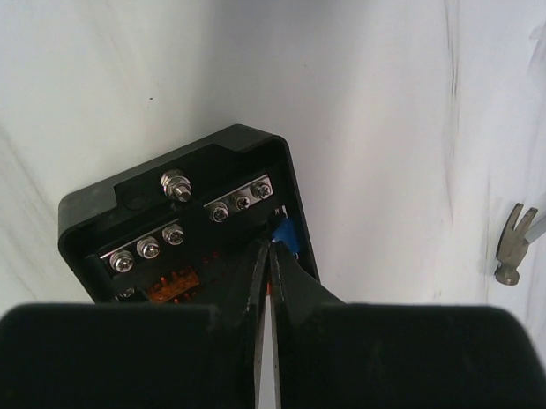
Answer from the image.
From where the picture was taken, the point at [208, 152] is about 13.8cm away.
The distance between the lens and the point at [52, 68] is 11.6cm.
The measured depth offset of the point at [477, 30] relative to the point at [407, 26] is 3.0cm.
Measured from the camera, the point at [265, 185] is 14.2cm away.
